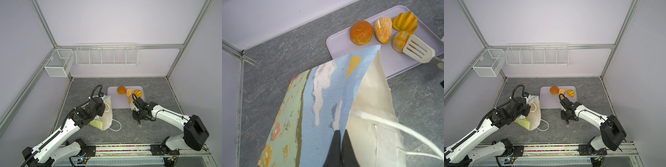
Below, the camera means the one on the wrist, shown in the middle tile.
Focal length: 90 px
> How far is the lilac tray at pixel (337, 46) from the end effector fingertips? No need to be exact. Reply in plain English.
roughly 37 cm
